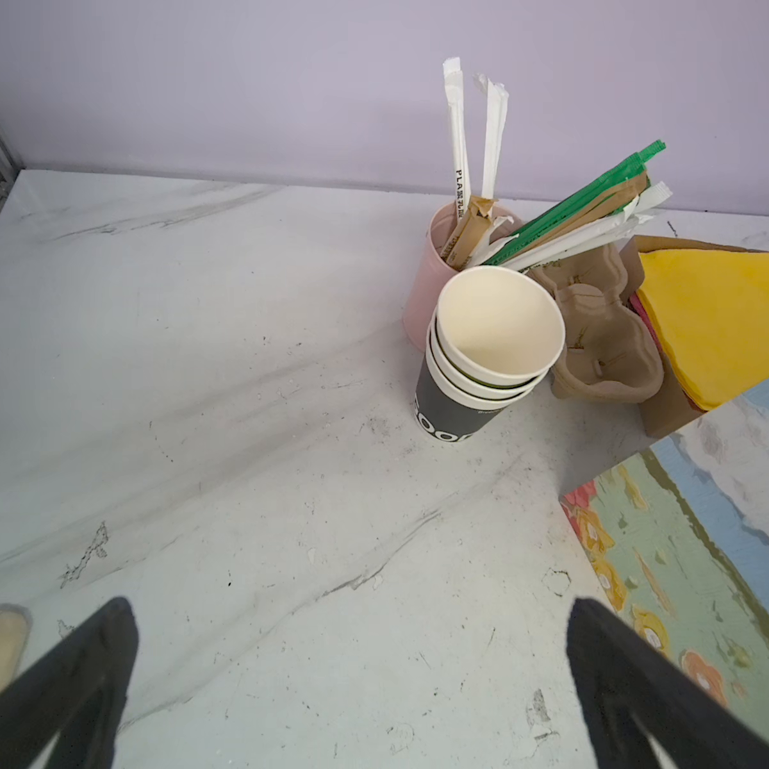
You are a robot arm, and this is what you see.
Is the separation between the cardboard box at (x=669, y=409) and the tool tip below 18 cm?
no

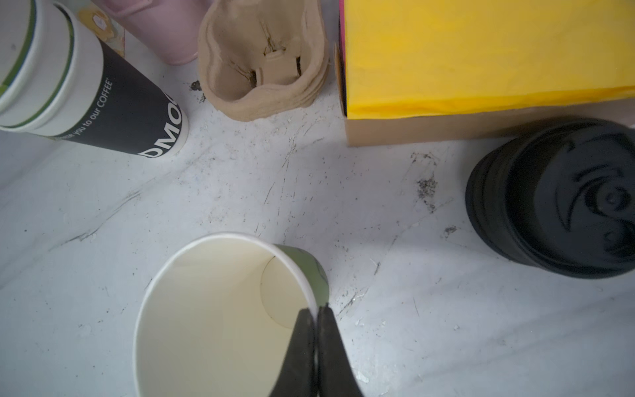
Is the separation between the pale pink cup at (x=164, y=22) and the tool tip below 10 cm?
no

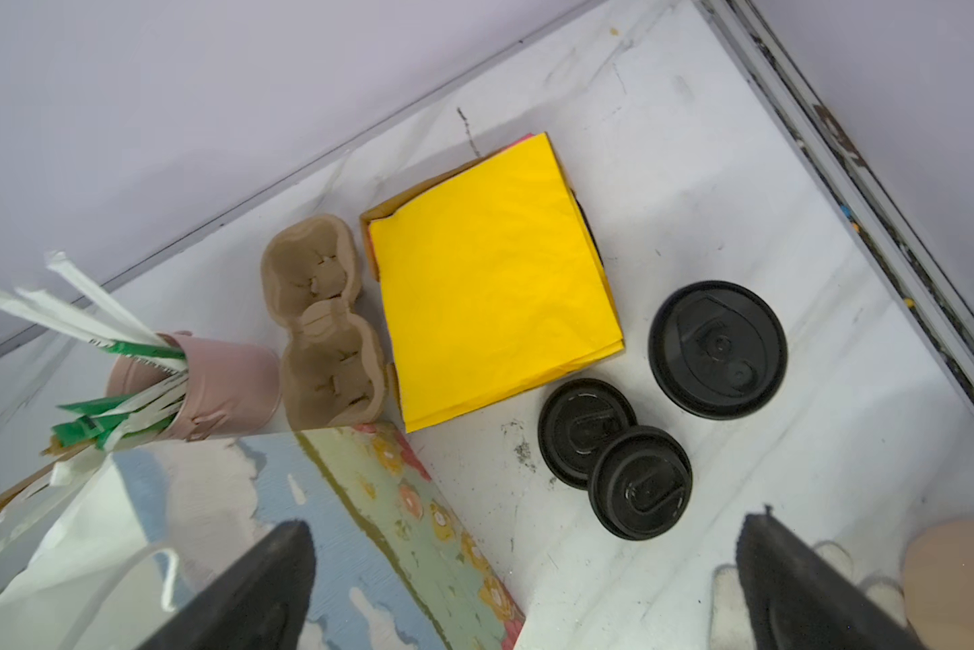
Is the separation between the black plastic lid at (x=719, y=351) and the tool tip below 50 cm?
yes

